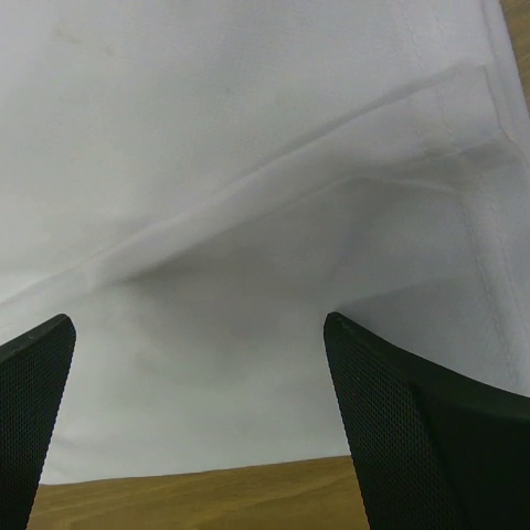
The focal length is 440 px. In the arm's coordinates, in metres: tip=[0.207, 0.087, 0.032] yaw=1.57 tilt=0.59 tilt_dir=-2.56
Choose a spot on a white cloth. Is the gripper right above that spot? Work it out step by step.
White cloth: at (194, 177)
Spot straight below the gripper: (214, 301)
Error right in the picture: about -0.006 m
Error up in the picture: about 0.047 m
Picture right, in the arm's axes = (cos(yaw), sin(yaw)) = (cos(1.57), sin(1.57)) = (0.001, 1.000)
Picture up, in the arm's axes = (-sin(yaw), cos(yaw)) = (-1.000, 0.001)
Move = error right * picture right + error up * picture up = -0.006 * (0.001, 1.000) + 0.047 * (-1.000, 0.001) = (-0.047, -0.006) m
Target = tip + move = (0.207, 0.087) + (-0.047, -0.006) = (0.160, 0.081) m
Distance to move = sqrt((-0.047)^2 + (-0.006)^2) = 0.047 m
Lined up (within 0.02 m)? 0.047 >= 0.02, so no
